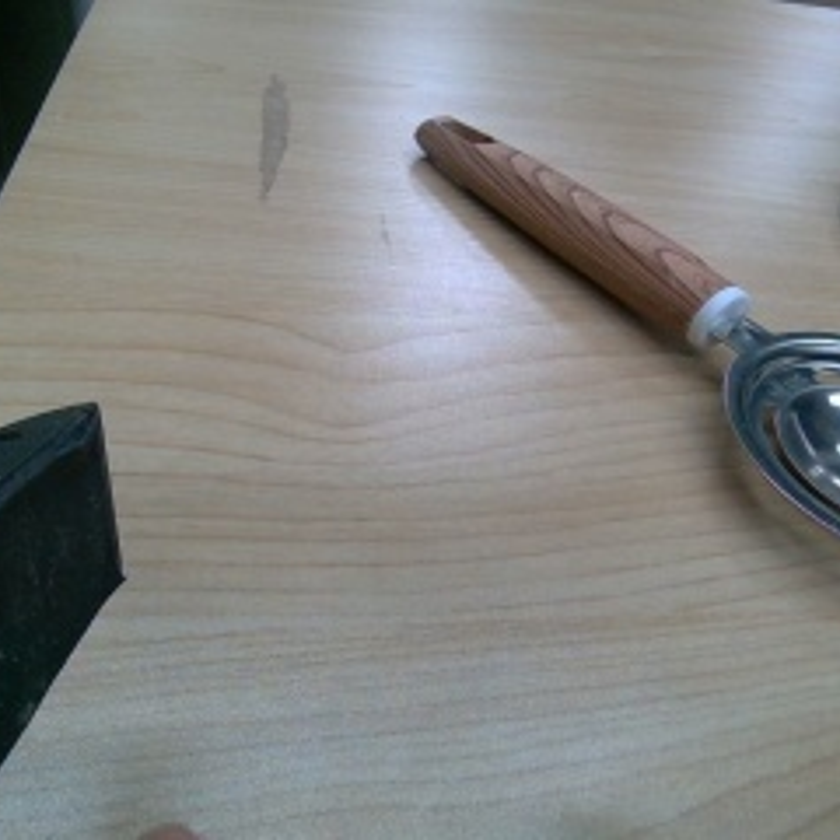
(1) How far does the camera sit from the handle? Tell me briefly.
Solution: Estimated at 19.8 centimeters.
(2) Tell me how wide the handle is. Tell me briefly.
Solution: Somewhere near 1.8 centimeters.
(3) Tell me the distance between the camera and the scoop at (820, 386). Tell me briefly.
Solution: That's 17.9 centimeters.
